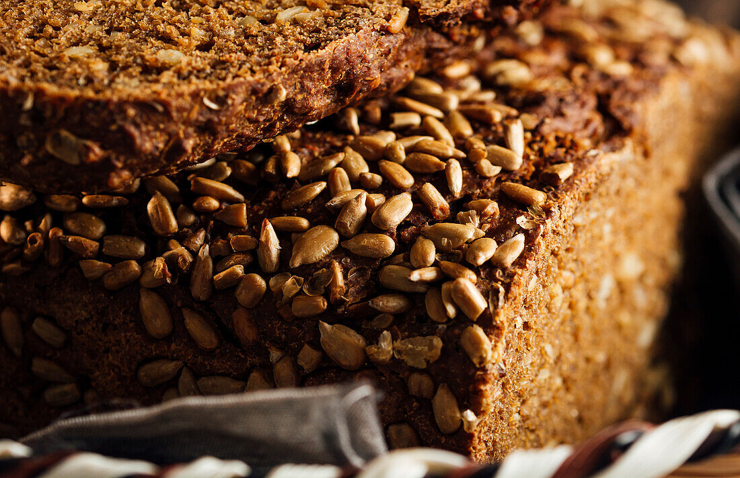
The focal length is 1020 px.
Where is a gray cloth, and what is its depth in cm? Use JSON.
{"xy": [235, 429], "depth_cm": 18.8}
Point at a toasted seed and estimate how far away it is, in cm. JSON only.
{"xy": [202, 275], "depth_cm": 21.6}
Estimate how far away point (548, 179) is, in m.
0.228
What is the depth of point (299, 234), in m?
0.219
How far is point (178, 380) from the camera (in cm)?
22.4
